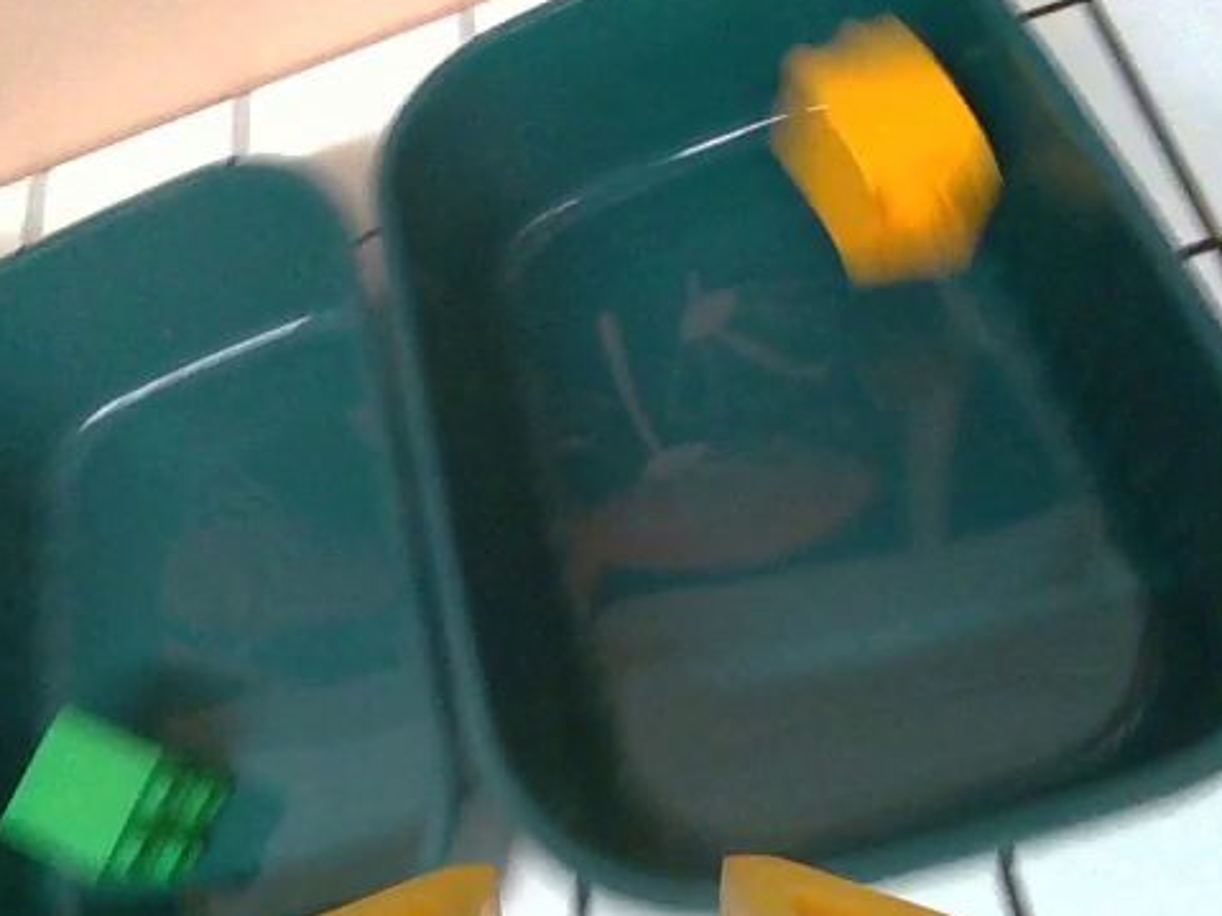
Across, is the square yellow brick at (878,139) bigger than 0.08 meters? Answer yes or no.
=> no
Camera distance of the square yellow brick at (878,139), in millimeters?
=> The camera is 259 millimeters from the square yellow brick at (878,139).
